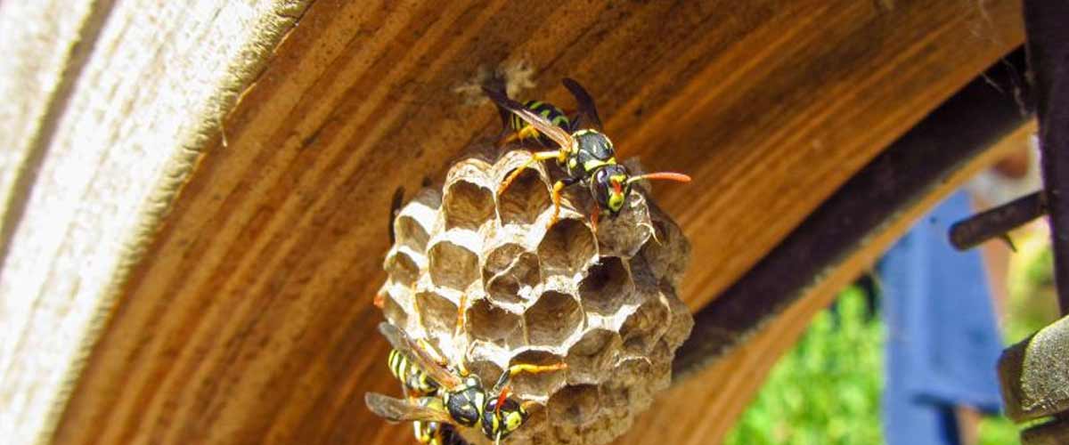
The range from the camera to the wasp located at column 574, row 153 is 19.5 centimetres.
